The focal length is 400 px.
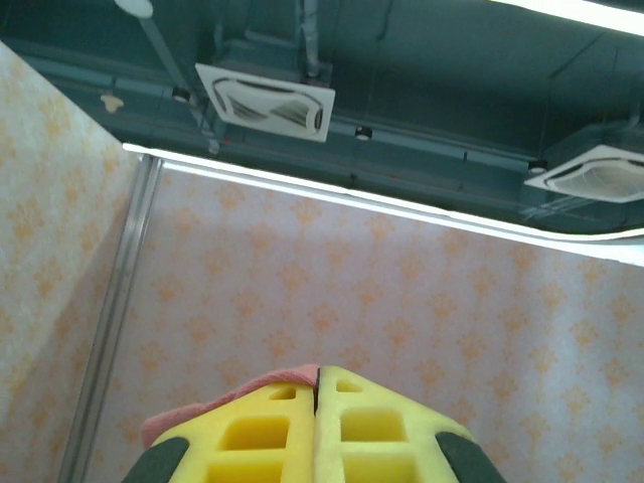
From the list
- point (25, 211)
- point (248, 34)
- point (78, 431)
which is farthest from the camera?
point (248, 34)

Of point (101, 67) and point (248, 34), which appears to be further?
point (101, 67)

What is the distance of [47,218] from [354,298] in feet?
1.61

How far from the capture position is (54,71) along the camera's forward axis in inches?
133.09

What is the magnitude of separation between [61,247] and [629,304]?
98.6 centimetres

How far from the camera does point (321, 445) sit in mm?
60

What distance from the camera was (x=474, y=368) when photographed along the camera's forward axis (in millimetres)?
735

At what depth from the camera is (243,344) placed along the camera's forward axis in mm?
709

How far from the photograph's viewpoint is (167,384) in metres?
0.69

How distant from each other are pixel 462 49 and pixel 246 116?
64.59 inches

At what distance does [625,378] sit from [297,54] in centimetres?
249.7

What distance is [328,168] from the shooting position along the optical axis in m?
3.68

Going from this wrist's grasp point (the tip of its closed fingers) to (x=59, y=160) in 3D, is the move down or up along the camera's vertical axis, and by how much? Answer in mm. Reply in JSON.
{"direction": "up", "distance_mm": 135}

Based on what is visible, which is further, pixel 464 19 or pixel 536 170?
pixel 536 170

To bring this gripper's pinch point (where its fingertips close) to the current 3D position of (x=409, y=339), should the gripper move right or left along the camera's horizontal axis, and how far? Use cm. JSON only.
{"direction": "right", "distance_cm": 16.9}

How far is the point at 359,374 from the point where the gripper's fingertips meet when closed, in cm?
66.3

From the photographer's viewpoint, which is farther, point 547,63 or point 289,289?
point 547,63

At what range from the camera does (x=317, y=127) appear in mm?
3130

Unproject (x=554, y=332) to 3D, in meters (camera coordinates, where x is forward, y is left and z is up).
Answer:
(0.752, -0.456, -0.172)

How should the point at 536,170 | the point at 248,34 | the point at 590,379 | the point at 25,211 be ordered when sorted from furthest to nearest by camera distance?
the point at 536,170, the point at 248,34, the point at 590,379, the point at 25,211

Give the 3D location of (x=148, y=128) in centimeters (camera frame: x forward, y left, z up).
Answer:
(359.9, 154.2, 104.4)

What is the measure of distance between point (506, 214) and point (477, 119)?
114.8 cm

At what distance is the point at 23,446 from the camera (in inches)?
20.39

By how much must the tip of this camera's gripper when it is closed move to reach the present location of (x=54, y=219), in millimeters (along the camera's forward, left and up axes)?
(398, 330, 63)

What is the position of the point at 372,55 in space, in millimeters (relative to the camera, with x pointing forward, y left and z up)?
(2741, -388, 1299)

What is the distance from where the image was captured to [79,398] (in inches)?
25.22

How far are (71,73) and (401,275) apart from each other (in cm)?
382.4
